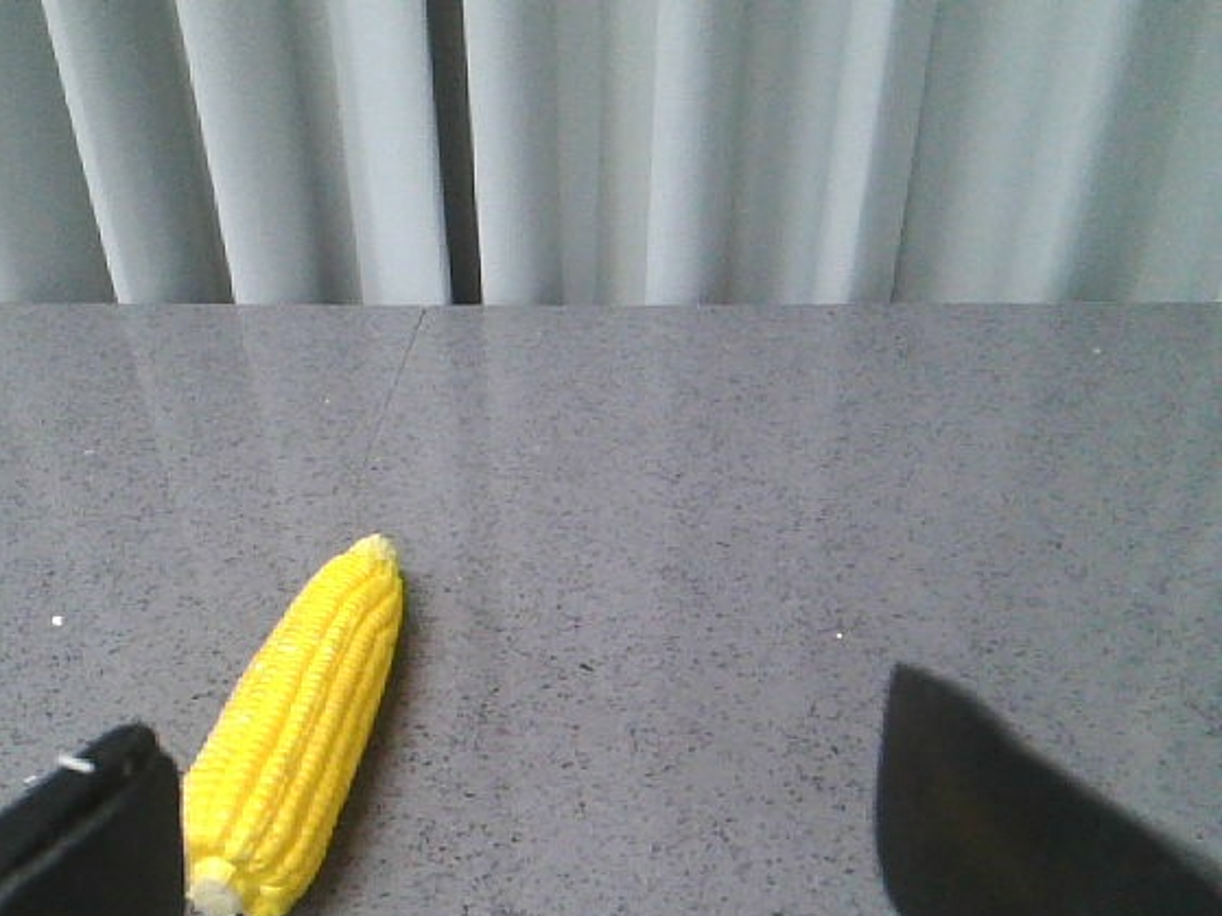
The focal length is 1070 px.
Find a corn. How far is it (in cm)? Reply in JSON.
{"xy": [267, 781], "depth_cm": 33.4}
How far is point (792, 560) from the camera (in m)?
0.49
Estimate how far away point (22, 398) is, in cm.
65.4
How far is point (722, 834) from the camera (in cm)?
36.9
